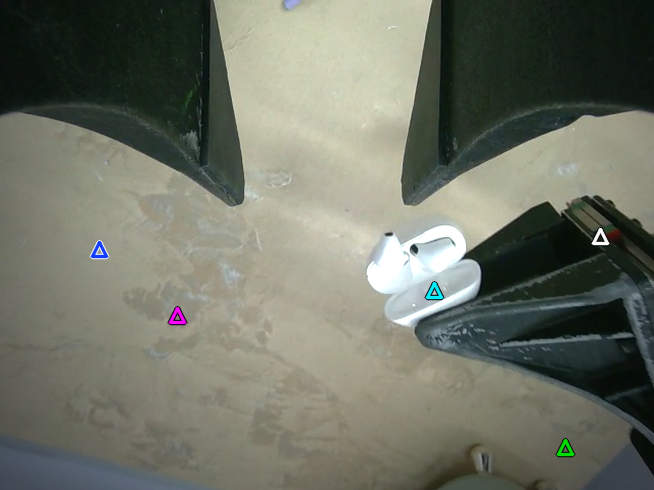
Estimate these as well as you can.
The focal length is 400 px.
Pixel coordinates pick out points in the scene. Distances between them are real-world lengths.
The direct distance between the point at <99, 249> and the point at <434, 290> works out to 26 cm.
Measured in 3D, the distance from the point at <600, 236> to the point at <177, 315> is 30 cm.
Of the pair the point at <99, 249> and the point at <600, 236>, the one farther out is the point at <99, 249>.
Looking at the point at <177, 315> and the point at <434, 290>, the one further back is the point at <177, 315>.
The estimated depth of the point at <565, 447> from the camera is 48 cm.
